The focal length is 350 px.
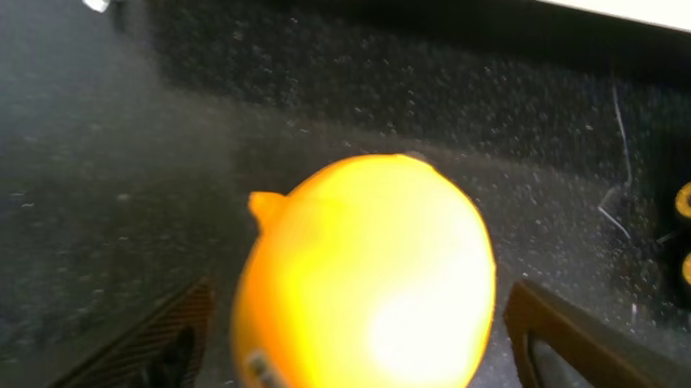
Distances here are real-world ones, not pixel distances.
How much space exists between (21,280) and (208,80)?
16.1 centimetres

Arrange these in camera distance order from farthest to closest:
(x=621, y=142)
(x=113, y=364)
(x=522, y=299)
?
(x=621, y=142) > (x=522, y=299) > (x=113, y=364)

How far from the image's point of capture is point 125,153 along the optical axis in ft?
0.723

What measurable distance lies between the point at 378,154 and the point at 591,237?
14.0 centimetres

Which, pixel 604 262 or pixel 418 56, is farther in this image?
pixel 418 56

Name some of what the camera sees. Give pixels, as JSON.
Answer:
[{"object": "toy", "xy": [367, 271]}]

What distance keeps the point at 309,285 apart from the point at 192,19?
0.264 meters

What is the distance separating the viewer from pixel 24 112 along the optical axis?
0.229 metres

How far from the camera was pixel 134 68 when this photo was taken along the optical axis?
0.799 ft

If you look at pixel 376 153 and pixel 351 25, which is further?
pixel 351 25

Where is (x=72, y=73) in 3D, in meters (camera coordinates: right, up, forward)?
(-0.184, 0.084, 0.241)

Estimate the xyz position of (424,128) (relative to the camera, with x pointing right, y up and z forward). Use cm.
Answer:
(5.8, 4.4, 23.5)

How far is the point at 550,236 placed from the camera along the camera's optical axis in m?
0.211

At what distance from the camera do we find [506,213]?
216 millimetres

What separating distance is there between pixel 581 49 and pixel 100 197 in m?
0.349

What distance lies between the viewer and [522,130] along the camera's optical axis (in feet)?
0.775

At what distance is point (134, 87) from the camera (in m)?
0.238

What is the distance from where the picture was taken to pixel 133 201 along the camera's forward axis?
0.209 meters
